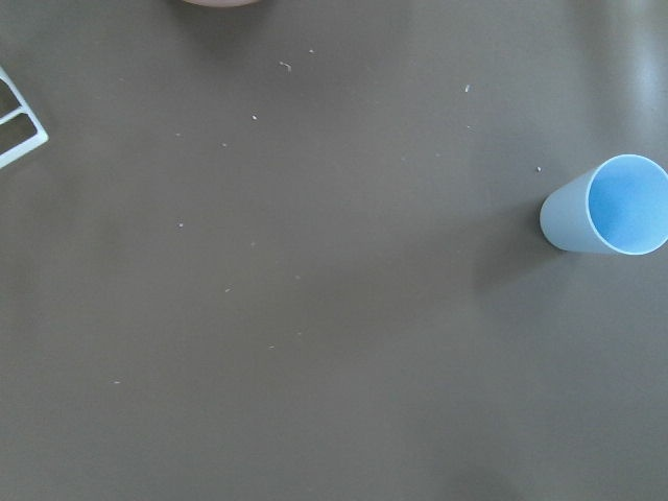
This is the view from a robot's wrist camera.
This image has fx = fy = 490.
What is the depth value of the point at (x=430, y=374) (millimetres)?
413 mm
How far is the point at (x=630, y=394) from where the picture was taken (millimetres)?
435 mm
What's the camera's distance to the point at (x=585, y=385) (millimetres)?
430 mm
Estimate the distance that separates the point at (x=430, y=374) and the point at (x=321, y=342). [millimetres]
97 mm
Guess how far the point at (x=171, y=261) is from the lens. [millimetres]
396 mm
